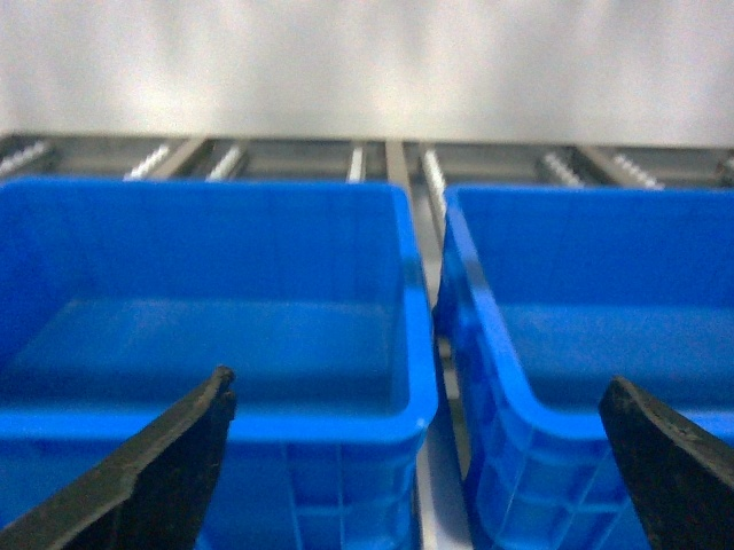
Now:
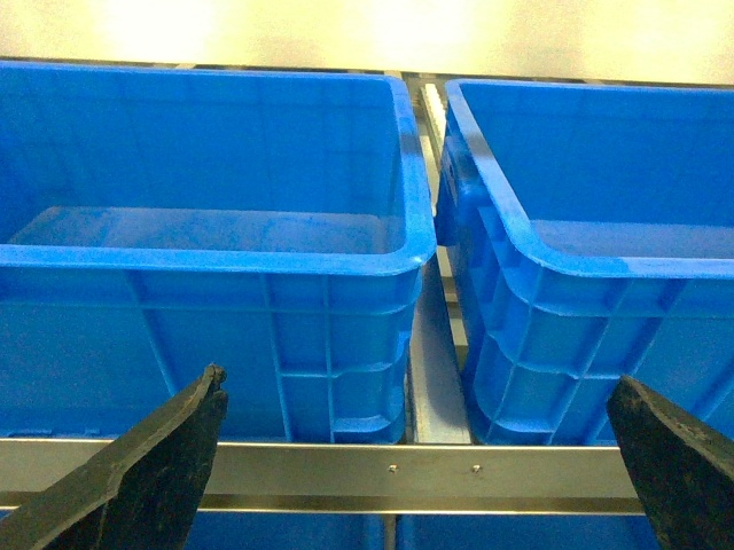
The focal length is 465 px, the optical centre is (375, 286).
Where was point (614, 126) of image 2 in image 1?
[603, 222]
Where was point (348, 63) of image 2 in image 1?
[351, 133]
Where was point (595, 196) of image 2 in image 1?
[589, 282]
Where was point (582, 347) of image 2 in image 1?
[575, 484]
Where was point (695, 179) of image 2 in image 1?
[683, 265]
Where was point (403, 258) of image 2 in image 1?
[409, 421]
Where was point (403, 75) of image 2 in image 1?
[404, 146]
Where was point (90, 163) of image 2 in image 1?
[111, 262]
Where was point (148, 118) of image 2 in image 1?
[166, 224]
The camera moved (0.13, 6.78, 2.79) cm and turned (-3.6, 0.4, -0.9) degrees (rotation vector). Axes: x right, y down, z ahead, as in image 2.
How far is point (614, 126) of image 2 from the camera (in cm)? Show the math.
In image 1: (603, 222)
Lens distortion: small
With the camera's turn undone = (603, 222) rotated by (3.6, -0.4, 0.9) degrees = (603, 196)
Shift in y = 196 - 126 = 70 px
Pixels from centre = 196 - 286 = -90 px
Depth = (focal length · move down - pixels from centre · move ahead) / shift = (465 · 6.78 - (-90) · 2.79) / 70 = (3152.7 - (-251.1)) / 70 = 3403.8 / 70 = 48.6 cm
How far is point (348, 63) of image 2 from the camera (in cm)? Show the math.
In image 1: (351, 133)
Lens distortion: small
With the camera's turn undone = (351, 133) rotated by (3.6, -0.4, 0.9) degrees = (350, 99)
Shift in y = 99 - 63 = 36 px
Pixels from centre = 99 - 286 = -187 px
Depth = (focal length · move down - pixels from centre · move ahead) / shift = (465 · 6.78 - (-187) · 2.79) / 36 = (3152.7 - (-521.73)) / 36 = 3674.43 / 36 = 102.1 cm
